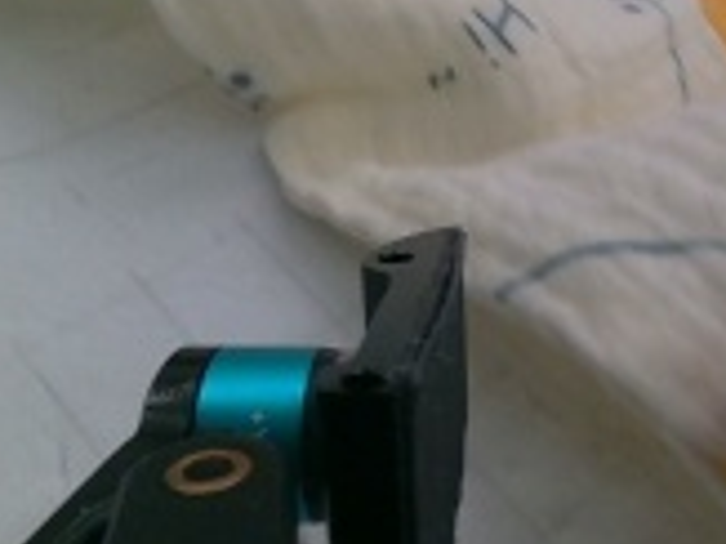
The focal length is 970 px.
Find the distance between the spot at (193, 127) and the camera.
Somewhere near 0.180 m.

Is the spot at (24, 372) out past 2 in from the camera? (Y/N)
Y

